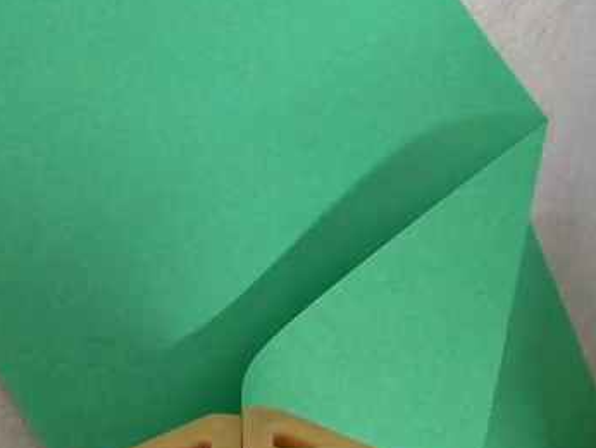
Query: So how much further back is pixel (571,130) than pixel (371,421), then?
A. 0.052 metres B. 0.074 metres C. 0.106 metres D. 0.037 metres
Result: D
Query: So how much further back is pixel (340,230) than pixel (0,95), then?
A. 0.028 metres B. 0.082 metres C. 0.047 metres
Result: A
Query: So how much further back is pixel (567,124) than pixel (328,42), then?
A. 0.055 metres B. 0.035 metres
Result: B
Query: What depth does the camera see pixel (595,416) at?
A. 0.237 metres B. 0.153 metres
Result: B
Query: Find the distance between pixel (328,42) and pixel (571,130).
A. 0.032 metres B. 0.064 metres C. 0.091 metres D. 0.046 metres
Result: B
